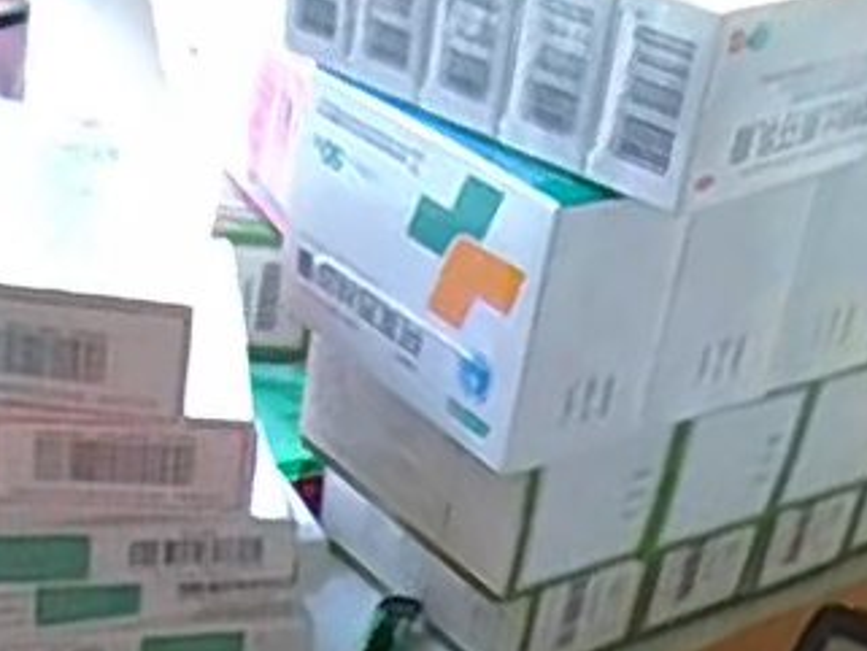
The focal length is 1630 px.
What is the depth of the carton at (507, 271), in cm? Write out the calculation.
Edge pixels: (285, 215), (651, 368)
Physical size ≈ 9.9 cm
Size in pixels = √((651 − 285)² + (368 − 215)²) = 397 px
Distance from the camera = focal length × physical size ÷ size in pixels = 1630 × 9.9 ÷ 397 = 40.6 cm
